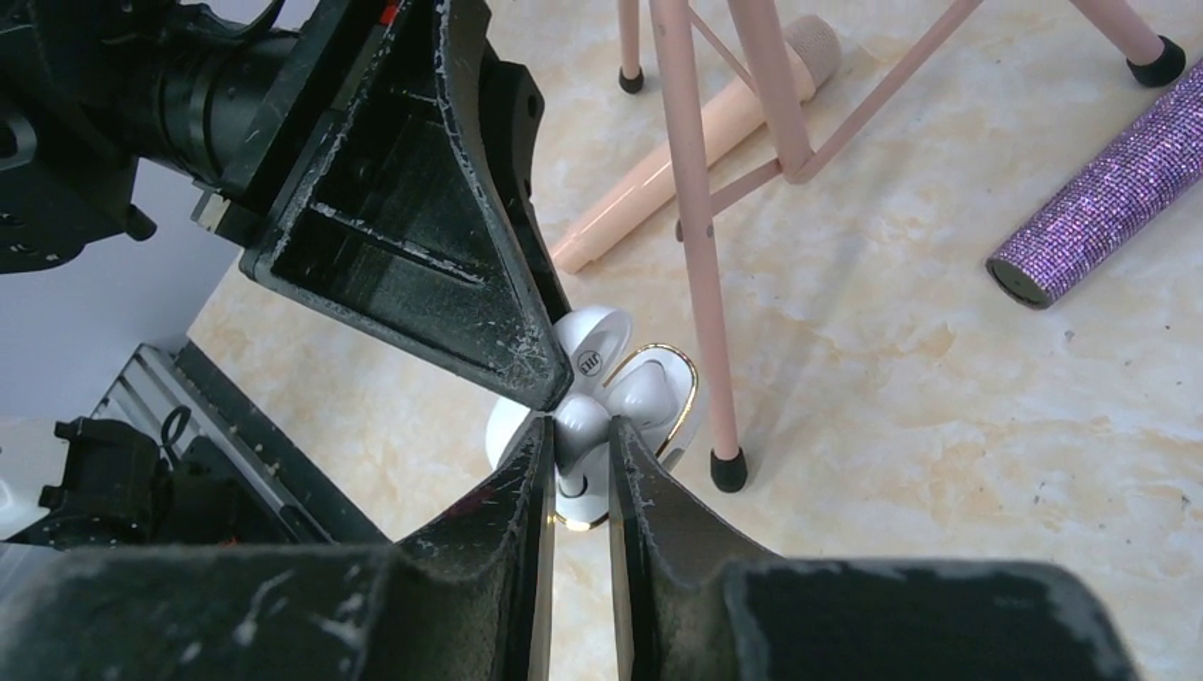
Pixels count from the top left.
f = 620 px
front-most of the earbud seen at 640,397, the pink microphone seen at 732,114: earbud
